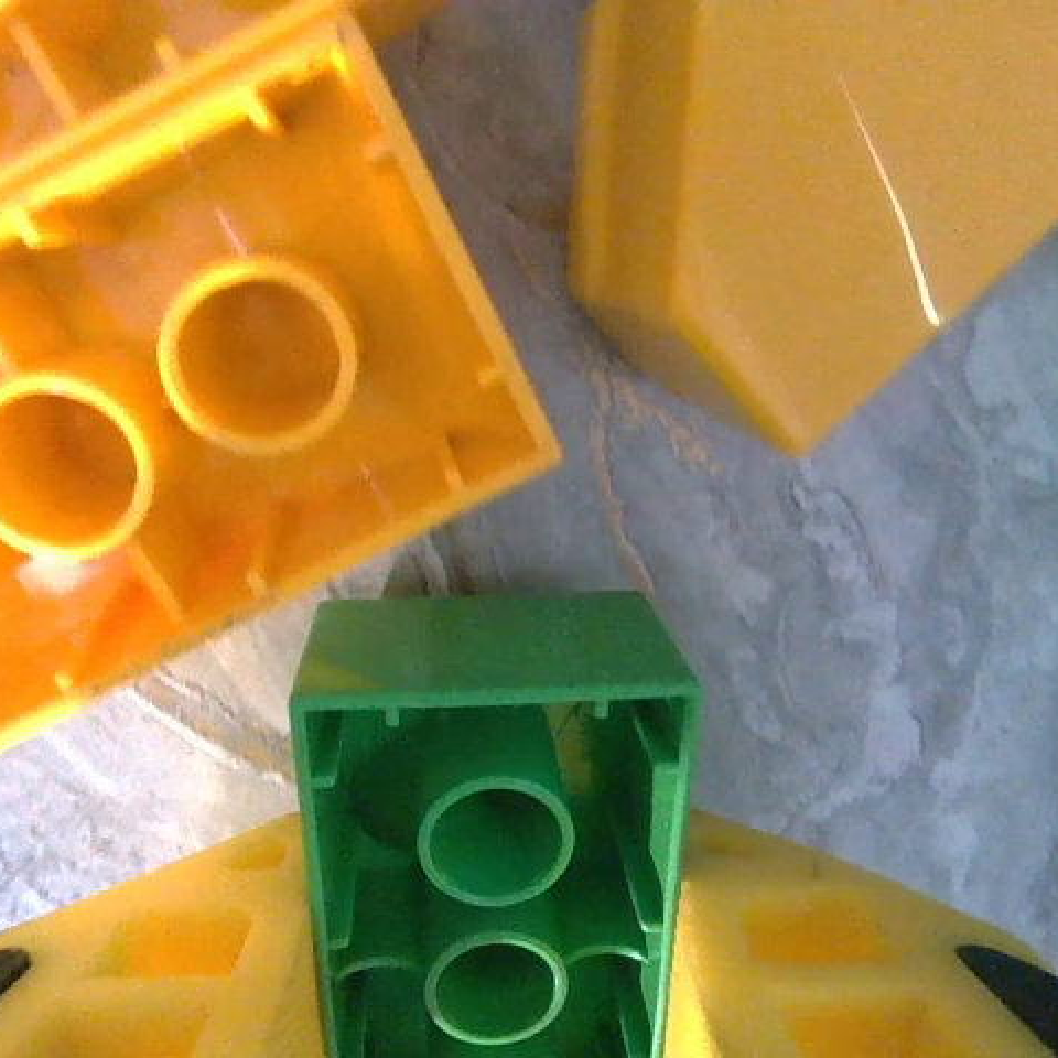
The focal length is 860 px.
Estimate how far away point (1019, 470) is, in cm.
9.2
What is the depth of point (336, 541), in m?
0.06
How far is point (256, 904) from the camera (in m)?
0.07
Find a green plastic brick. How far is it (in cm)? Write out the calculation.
Location: (494, 743)
Edge pixels: (305, 825), (684, 825)
Size in pixels = 684 - 305 = 379 px
Real size ≈ 3.0 cm
Depth = focal length · real size / size in pixels = 860 · 3.0 / 379 = 6.8 cm
